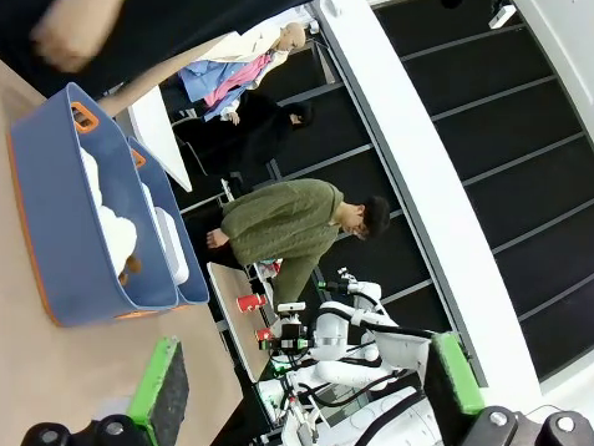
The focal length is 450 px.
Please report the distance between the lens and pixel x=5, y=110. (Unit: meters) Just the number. 0.461
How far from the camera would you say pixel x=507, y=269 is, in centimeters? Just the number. 516.9
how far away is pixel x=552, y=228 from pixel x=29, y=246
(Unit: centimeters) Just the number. 597.2
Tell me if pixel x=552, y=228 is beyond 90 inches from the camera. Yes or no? Yes
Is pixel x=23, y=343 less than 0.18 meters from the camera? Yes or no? No
